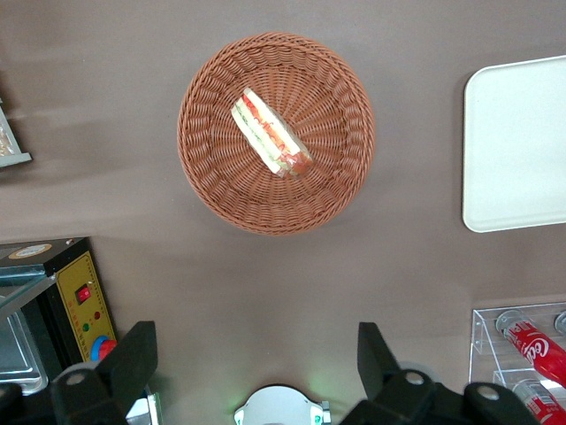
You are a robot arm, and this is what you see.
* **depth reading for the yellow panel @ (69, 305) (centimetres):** 56
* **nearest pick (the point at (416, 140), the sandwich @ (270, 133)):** sandwich @ (270, 133)
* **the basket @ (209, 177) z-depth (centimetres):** 55
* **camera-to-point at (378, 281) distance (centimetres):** 63
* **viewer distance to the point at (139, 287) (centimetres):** 66
